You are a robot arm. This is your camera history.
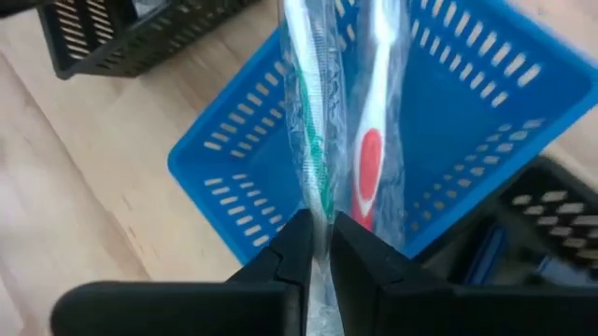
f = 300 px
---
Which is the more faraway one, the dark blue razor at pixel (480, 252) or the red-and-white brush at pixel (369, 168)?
The dark blue razor.
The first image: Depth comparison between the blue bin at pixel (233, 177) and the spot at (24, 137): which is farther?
The spot at (24, 137).
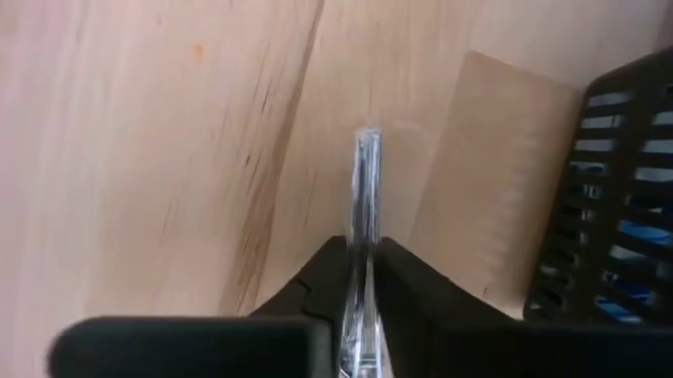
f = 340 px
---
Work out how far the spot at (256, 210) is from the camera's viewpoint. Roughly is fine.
103 mm.
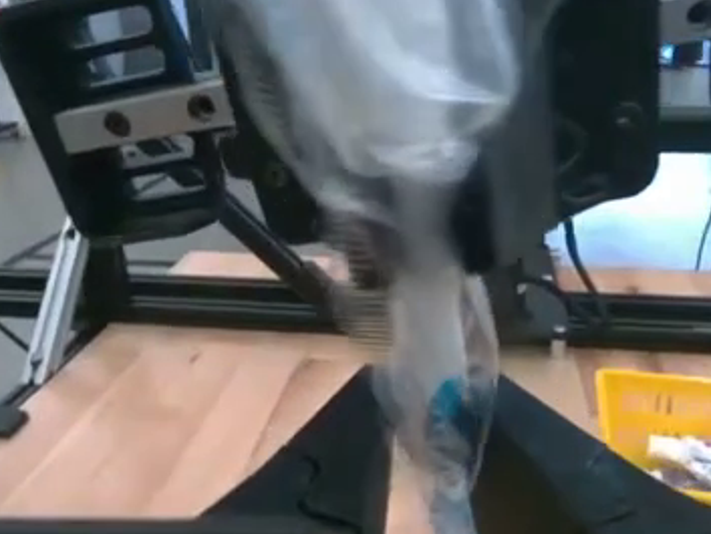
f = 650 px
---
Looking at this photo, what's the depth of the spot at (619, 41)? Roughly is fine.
112 mm.
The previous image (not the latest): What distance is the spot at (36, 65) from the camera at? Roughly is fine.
87 mm.
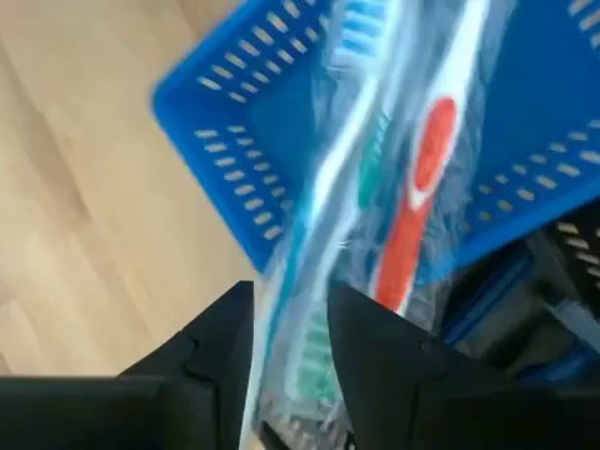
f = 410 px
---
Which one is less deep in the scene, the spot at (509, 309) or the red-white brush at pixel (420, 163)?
The red-white brush at pixel (420, 163).
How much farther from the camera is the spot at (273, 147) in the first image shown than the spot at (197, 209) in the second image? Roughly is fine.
95 mm.
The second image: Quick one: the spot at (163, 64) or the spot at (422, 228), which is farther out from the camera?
The spot at (422, 228).
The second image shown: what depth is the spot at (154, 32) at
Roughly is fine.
91 mm.
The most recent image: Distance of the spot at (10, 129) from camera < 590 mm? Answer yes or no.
Yes.
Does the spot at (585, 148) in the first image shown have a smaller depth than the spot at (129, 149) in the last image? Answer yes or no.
Yes.
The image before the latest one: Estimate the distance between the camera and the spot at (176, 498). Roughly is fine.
399 mm.
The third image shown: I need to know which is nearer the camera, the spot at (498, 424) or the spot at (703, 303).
The spot at (498, 424).
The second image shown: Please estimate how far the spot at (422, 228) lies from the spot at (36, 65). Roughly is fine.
119 mm.
